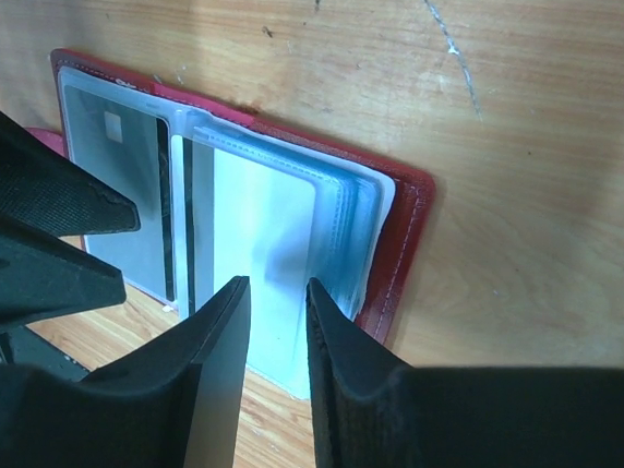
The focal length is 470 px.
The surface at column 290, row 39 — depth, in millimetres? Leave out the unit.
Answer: 129
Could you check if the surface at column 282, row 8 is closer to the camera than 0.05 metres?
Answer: no
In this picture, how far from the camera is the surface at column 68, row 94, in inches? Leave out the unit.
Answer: 7.1
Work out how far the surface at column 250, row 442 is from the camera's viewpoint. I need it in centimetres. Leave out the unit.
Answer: 23.8
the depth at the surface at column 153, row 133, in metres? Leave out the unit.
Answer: 0.166
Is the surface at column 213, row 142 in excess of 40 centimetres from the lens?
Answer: no
